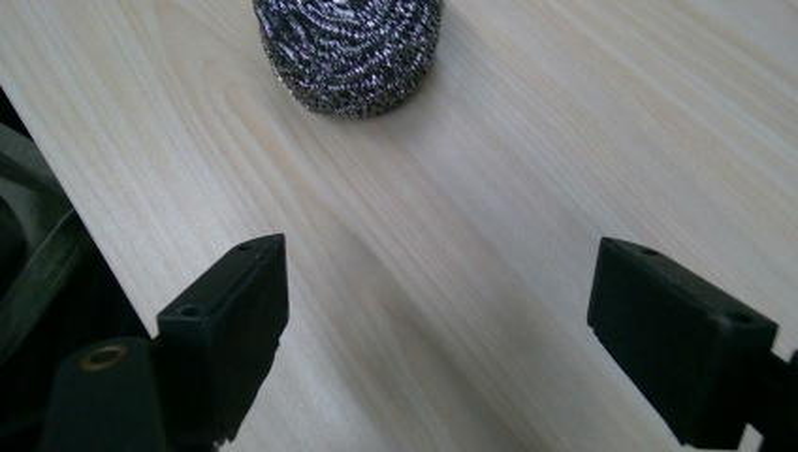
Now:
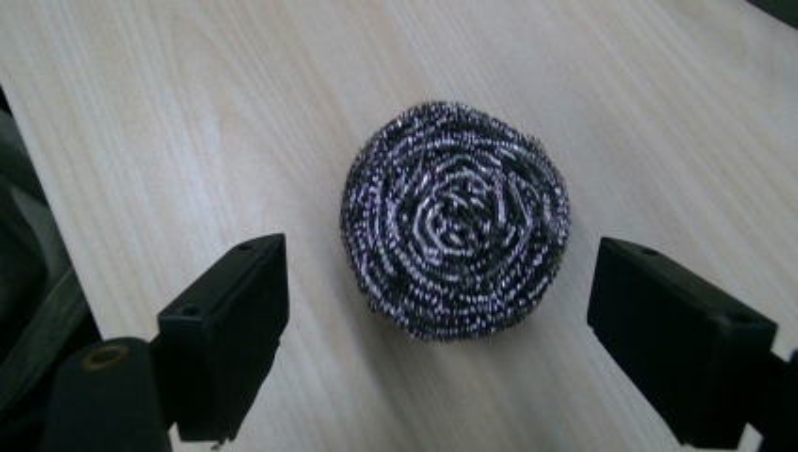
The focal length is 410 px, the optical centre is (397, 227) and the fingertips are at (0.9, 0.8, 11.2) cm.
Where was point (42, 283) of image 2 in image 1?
[22, 253]
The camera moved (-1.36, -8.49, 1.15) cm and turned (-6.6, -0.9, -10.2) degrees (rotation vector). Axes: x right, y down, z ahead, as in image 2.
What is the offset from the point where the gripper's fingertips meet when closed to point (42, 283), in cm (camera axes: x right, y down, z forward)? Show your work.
Same point in image 1: (22, 253)
Lens distortion: small
Corrected for the turn = (22, 253) rotated by (6.6, 0.9, 10.2) degrees = (36, 140)
Parallax in y = 140 - 283 = -143 px
Pixels from centre = 140 - 227 = -87 px
Depth = (focal length * move down - pixels from centre * move ahead) / parallax = (410 * (-8.49) - (-87) * 1.15) / (-143) = (-3480.9 - (-100.05)) / (-143) = -3380.85 / (-143) = 23.6 cm
Right of the camera: about -20.7 cm
Down from the camera: about 3.3 cm
From the fingertips = (right, down, depth) - fingertips = (-20.7, 3.3, 23.6) - (0.9, 0.8, 11.2) = (-21.6, 2.5, 12.4) cm
Between the fingers? no
